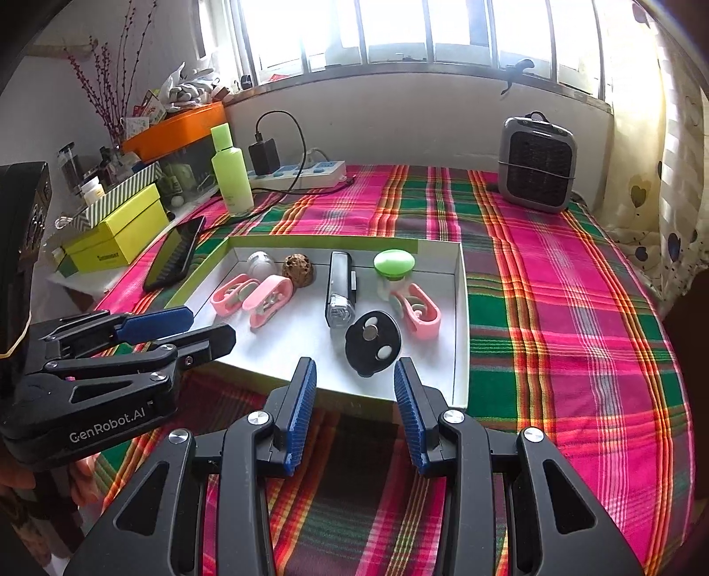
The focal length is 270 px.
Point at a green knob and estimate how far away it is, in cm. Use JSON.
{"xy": [394, 263], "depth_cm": 21.1}
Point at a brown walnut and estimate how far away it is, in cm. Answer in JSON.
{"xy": [299, 265], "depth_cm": 23.4}
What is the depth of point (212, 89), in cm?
42.1
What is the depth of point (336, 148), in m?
0.569
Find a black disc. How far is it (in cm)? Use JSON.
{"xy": [372, 341], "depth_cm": 17.7}
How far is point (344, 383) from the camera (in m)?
0.177
